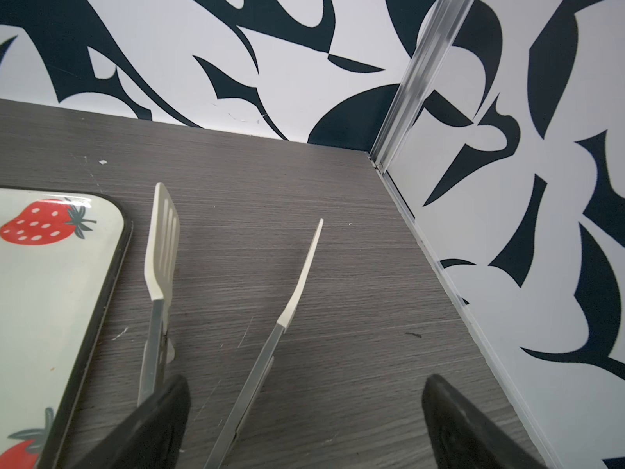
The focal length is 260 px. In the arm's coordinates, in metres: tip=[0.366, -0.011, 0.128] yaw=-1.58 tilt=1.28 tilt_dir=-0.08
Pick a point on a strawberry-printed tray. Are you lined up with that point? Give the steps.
Strawberry-printed tray: pixel (36, 245)
Spot straight below the gripper: (267, 452)
Offset right in the picture ≈ -0.209 m
Offset up in the picture ≈ 0.125 m
Picture right, in the arm's axes = (cos(yaw), sin(yaw)) = (cos(-1.58), sin(-1.58)) = (-0.009, -1.000)
Picture up, in the arm's axes = (-sin(yaw), cos(yaw)) = (1.000, -0.009)
Move = offset right * picture right + offset up * picture up = -0.209 * (-0.009, -1.000) + 0.125 * (1.000, -0.009) = (0.127, 0.208) m
Target = tip + move = (0.366, -0.011) + (0.127, 0.208) = (0.493, 0.197) m
Length of the move = sqrt(0.127^2 + 0.208^2) = 0.244 m
Lined up (within 0.02 m)? 0.244 >= 0.02, so no
